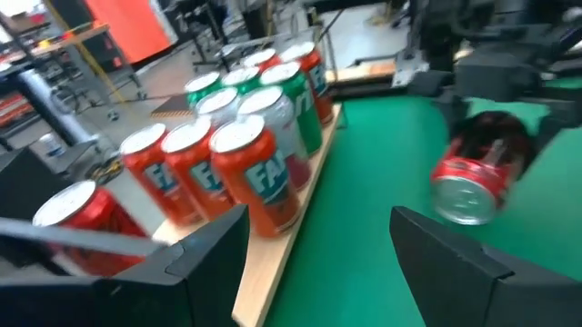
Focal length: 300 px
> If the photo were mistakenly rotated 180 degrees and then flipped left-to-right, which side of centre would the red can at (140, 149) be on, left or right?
left
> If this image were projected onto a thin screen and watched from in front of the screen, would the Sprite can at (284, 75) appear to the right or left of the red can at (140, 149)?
right
